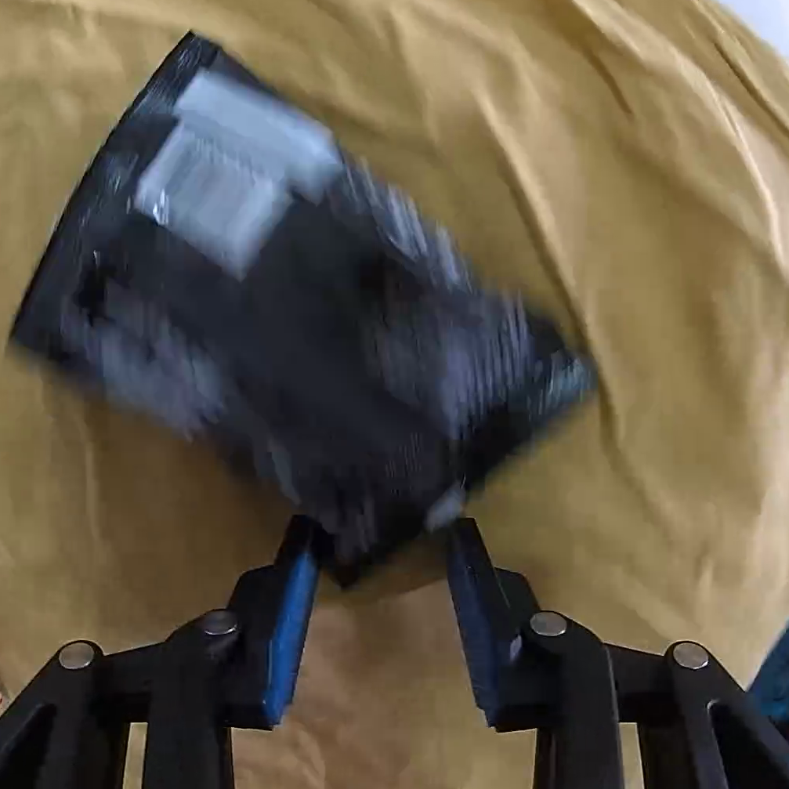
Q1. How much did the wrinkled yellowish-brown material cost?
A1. The photo can't show what it cost, so I can't tell.

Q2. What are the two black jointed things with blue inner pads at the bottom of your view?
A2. Your gripper's fingers

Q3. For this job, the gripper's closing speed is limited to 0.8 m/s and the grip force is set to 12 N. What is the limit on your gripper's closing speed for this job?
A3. The gripper's closing speed is limited to 0.8 m/s.

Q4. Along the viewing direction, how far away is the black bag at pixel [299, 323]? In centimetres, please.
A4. 8.9 centimetres.

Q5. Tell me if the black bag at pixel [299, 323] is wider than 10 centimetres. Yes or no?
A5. No.

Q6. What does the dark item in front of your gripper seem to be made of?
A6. Shiny plastic

